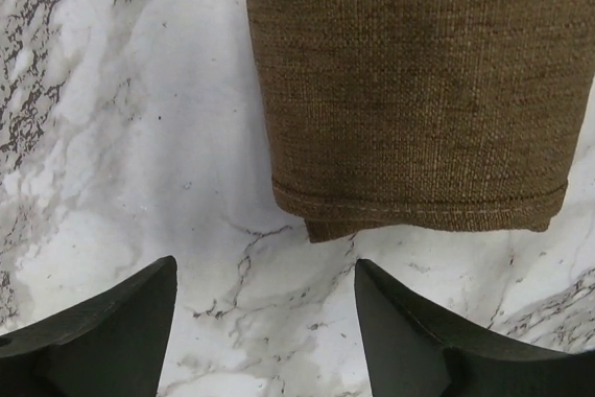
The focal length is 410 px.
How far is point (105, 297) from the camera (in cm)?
10.6
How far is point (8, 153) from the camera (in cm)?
14.1
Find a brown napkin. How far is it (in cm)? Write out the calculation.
Position in the image: (424, 86)
Opposite edges: (264, 101), (586, 101)
Size in pixels = 586 - 264 = 322 px
Real size ~ 8.3 cm
Distance = focal length * real size / size in pixels = 410 * 8.3 / 322 = 10.6 cm
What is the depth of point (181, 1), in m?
0.11
